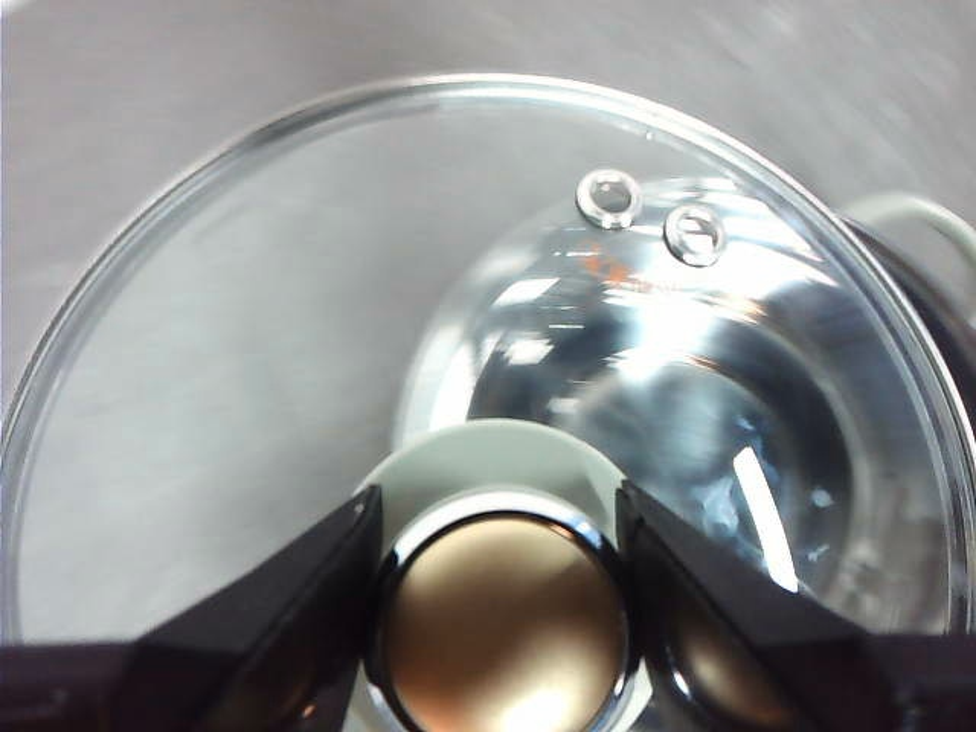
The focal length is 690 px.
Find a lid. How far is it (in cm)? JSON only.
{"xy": [208, 395], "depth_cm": 43.6}
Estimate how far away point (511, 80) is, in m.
0.19
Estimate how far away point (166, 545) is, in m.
0.42
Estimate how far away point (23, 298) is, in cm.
45.8
